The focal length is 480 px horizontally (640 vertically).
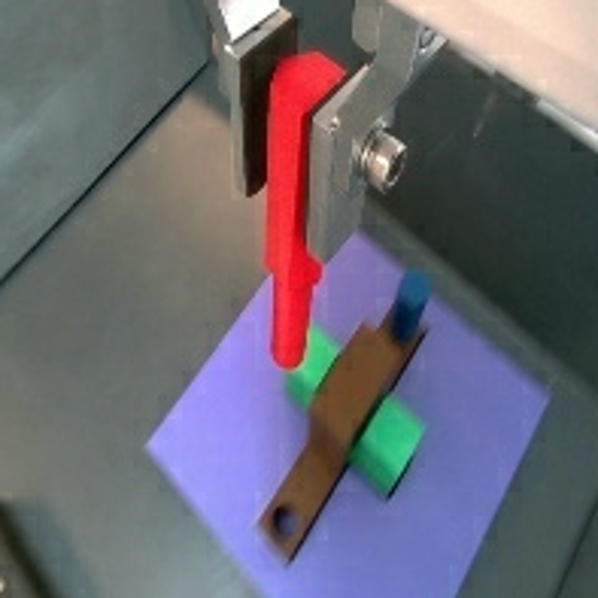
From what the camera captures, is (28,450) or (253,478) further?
(28,450)

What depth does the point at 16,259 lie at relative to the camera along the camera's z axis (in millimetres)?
487

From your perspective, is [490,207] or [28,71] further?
[28,71]

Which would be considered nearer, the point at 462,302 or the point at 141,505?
the point at 141,505

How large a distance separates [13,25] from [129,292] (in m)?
0.24

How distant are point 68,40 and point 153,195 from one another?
155 millimetres

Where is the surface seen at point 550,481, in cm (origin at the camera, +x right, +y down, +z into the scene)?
(21.7, 11.8, 42.0)

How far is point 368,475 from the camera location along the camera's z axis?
358mm

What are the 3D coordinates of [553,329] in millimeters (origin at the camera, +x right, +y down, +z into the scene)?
(228, 20, 436)

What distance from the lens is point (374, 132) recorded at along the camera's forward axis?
0.11m

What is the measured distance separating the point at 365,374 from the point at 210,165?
12.10 inches

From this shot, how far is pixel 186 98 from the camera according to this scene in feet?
1.87

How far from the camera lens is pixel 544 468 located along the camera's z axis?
1.389ft

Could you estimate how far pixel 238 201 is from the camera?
0.52 metres

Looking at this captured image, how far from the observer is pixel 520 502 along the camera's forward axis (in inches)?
16.29

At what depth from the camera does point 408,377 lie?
1.296 ft

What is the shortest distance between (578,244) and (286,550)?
0.28 metres

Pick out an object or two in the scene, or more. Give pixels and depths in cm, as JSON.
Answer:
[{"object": "board", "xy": [468, 505], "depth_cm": 36.0}]
